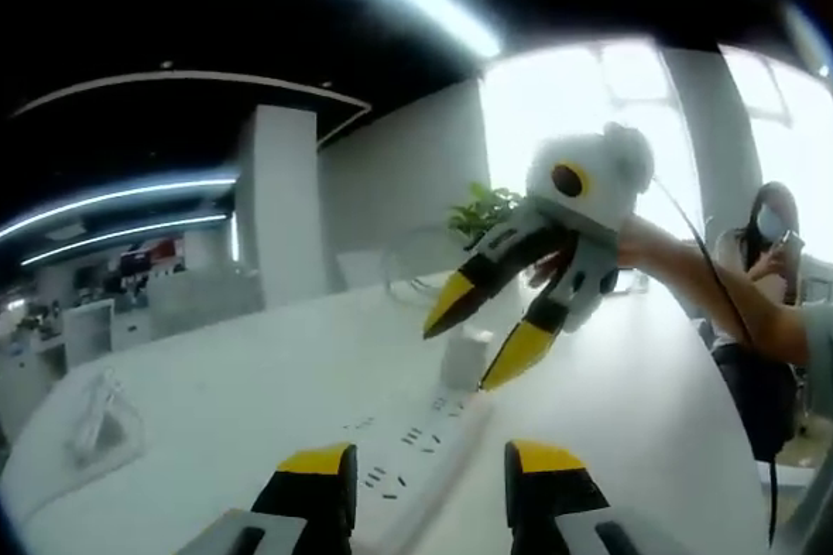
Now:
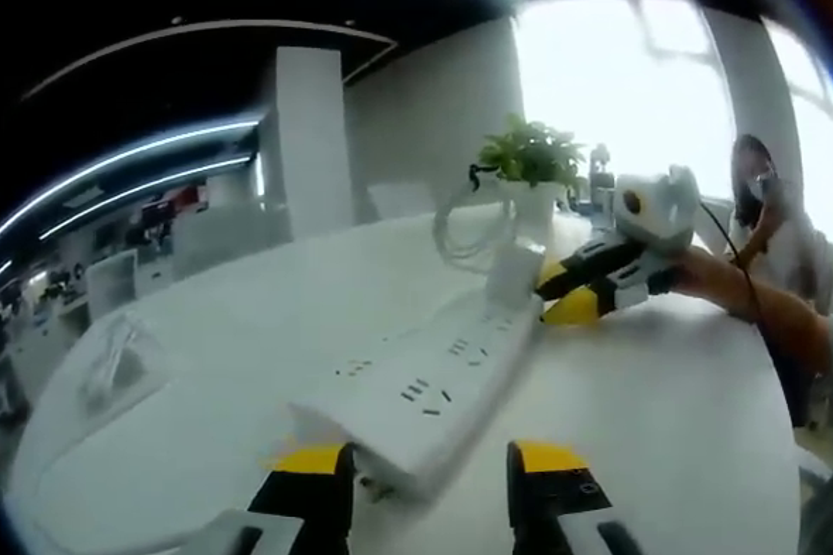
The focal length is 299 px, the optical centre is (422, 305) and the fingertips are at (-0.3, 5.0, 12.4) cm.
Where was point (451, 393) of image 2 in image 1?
[406, 479]
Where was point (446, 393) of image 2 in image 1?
[402, 479]
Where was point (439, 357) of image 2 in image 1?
[395, 445]
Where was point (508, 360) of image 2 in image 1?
[459, 446]
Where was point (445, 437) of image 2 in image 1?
[402, 520]
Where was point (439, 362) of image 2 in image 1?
[395, 450]
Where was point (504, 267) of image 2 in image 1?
[457, 355]
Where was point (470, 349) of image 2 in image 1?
[424, 437]
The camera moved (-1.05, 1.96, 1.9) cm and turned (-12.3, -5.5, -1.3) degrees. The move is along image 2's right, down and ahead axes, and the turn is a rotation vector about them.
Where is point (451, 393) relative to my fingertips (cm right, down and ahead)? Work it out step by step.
Match in image 1: (406, 479)
Lens distortion: too large to triangulate
Estimated depth ≈ 15.2 cm
Right of the camera = (x − centre x) × depth ÷ focal length = (451 − 422) × 15.2 ÷ 299 = 1.5 cm
Down from the camera = (y − centre y) × depth ÷ focal length = (393 − 305) × 15.2 ÷ 299 = 4.5 cm
Offset = (right, down, depth) − fingertips = (1.5, 4.5, 15.2) − (-0.3, 5.0, 12.4) = (1.8, -0.5, 2.8) cm
Between the fingers? no
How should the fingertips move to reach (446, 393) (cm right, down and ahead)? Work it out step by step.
Match in image 1: (402, 479)
Lens distortion: too large to triangulate
Estimated depth ≈ 15.1 cm
Right of the camera ≈ 1.3 cm
Down from the camera ≈ 4.6 cm
Offset = (right, down, depth) − fingertips = (1.3, 4.6, 15.1) − (-0.3, 5.0, 12.4) = (1.6, -0.4, 2.7) cm
Between the fingers? no
